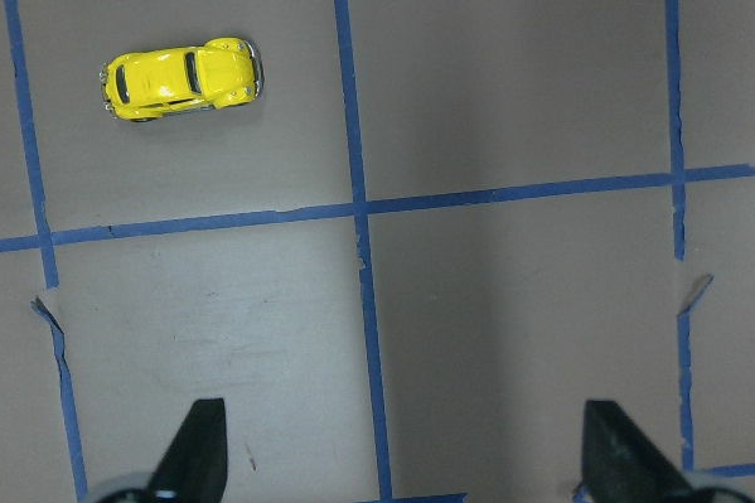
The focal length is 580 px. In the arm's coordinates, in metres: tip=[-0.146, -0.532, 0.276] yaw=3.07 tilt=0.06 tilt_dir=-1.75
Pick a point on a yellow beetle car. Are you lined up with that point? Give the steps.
Yellow beetle car: at (154, 85)
Going straight down, the gripper lands at: (372, 259)
Offset right in the image ≈ -0.148 m
Offset up in the image ≈ 0.131 m
Image right, in the arm's axes = (cos(yaw), sin(yaw)) = (cos(3.07), sin(3.07)) = (-0.997, 0.072)
Image up, in the arm's axes = (-sin(yaw), cos(yaw)) = (-0.072, -0.997)
Move = offset right · image right + offset up · image up = -0.148 · (-0.997, 0.072) + 0.131 · (-0.072, -0.997) = (0.138, -0.141) m
Target = tip + move = (-0.146, -0.532) + (0.138, -0.141) = (-0.008, -0.673) m
Distance to move = √(0.138² + (-0.141)²) = 0.197 m
Lined up (within 0.02 m)? 0.197 ≥ 0.02, so no
